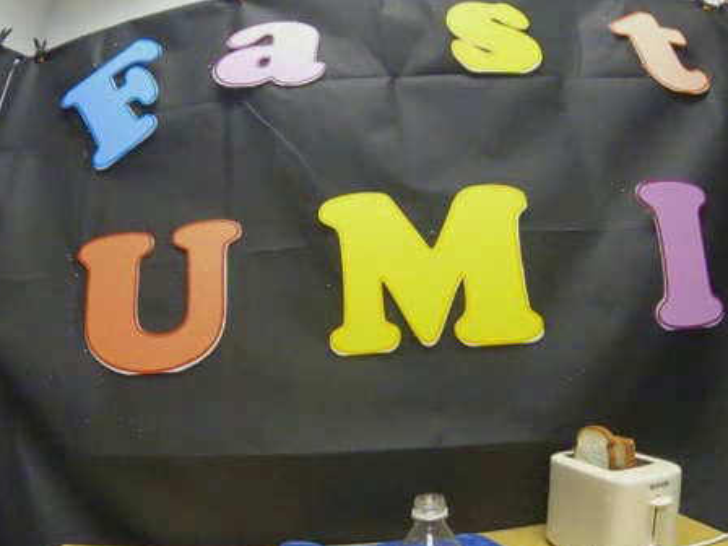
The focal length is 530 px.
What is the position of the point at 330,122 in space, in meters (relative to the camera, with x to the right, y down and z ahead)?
(-0.054, -0.330, 0.958)

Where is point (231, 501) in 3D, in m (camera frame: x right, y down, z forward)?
(-0.210, 0.409, 0.731)

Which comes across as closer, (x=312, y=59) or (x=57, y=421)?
(x=57, y=421)

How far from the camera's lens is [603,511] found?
1.744 ft

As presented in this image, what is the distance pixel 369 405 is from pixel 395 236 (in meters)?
0.317

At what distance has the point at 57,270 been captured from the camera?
2.896 feet

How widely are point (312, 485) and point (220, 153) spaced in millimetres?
715

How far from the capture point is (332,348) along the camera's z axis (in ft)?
2.669

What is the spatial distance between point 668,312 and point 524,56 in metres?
0.648

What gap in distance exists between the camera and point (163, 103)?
3.384ft

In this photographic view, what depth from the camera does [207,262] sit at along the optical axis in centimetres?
88.5

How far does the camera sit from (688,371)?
2.518 ft

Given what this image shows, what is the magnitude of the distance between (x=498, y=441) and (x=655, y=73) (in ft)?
3.181

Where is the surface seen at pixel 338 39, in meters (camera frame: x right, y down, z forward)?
(-0.034, -0.593, 1.041)

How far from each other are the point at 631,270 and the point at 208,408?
0.757 m

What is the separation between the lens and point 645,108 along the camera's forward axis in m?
0.945

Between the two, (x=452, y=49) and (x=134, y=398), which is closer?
(x=134, y=398)

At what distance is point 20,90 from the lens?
106.4 cm

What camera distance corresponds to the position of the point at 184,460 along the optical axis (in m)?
0.748

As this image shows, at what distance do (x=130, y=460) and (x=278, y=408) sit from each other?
28.0 centimetres

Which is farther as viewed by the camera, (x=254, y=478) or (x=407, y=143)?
(x=407, y=143)
